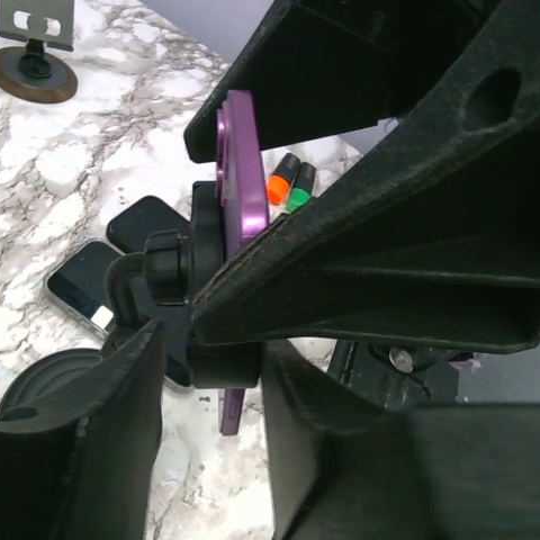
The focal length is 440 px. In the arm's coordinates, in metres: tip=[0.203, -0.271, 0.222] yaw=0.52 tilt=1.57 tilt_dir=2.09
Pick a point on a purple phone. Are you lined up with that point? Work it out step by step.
Purple phone: pixel (240, 165)
Going straight down, the gripper lands at: (108, 484)
Error right in the picture ~ -0.013 m (measured in the arm's xy plane; from this camera angle, the point appears right of the landing spot)
Error up in the picture ~ 0.014 m
Picture right, in the arm's axes = (cos(yaw), sin(yaw)) = (cos(0.52), sin(0.52)) = (0.868, 0.497)
Picture up, in the arm's axes = (-sin(yaw), cos(yaw)) = (-0.497, 0.868)
Move = error right * picture right + error up * picture up = -0.013 * (0.868, 0.497) + 0.014 * (-0.497, 0.868) = (-0.018, 0.006) m
New position = tip + move = (0.203, -0.271) + (-0.018, 0.006) = (0.185, -0.265) m
Distance to move = sqrt((-0.018)**2 + 0.006**2) = 0.019 m
Lined up (within 0.02 m)? 0.019 < 0.02, so yes
